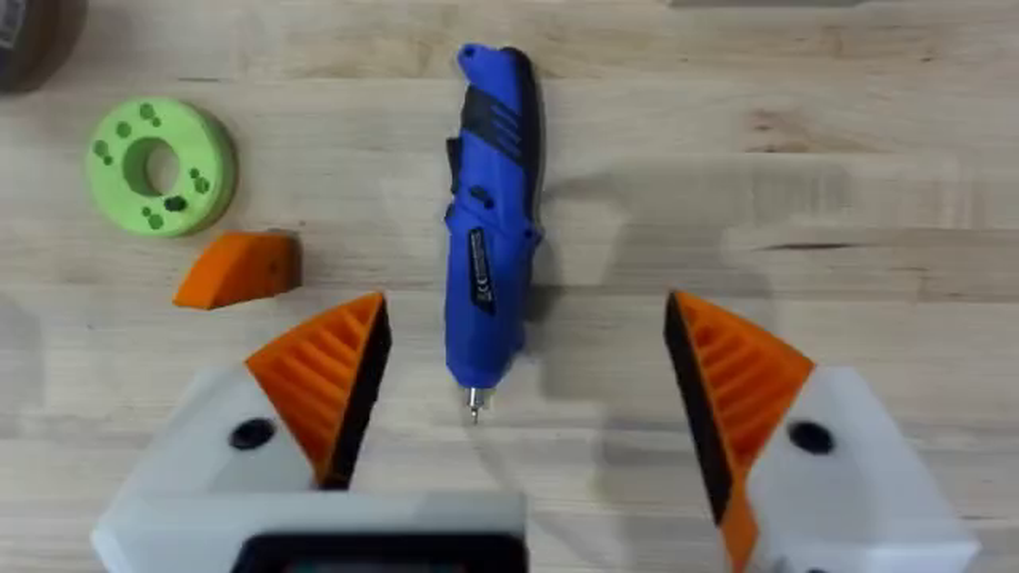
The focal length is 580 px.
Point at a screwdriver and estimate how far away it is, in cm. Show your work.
Pixel: (491, 223)
Opposite edges: (490, 389), (497, 48)
Size in the image = sqrt((497 - 490)^2 + (389 - 48)^2) = 341 px
Real size ≈ 19.9 cm
Distance from the camera = focal length * real size / size in the image = 580 * 19.9 / 341 = 33.8 cm
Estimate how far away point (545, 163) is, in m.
0.37
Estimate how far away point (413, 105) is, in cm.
37.4
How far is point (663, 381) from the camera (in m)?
0.38
